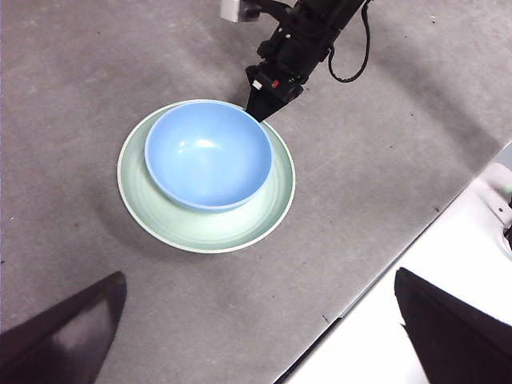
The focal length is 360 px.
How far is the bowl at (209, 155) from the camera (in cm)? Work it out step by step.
Actual size ≈ 14.2 cm
Edges: (145, 156), (272, 156)
Size in pixels = 272 - 145 = 127 px
Depth = focal length * actual size / size in pixels = 360 * 14.2 / 127 = 40.3 cm
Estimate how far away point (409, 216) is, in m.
0.47
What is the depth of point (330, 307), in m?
0.39
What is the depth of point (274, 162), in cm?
42.3
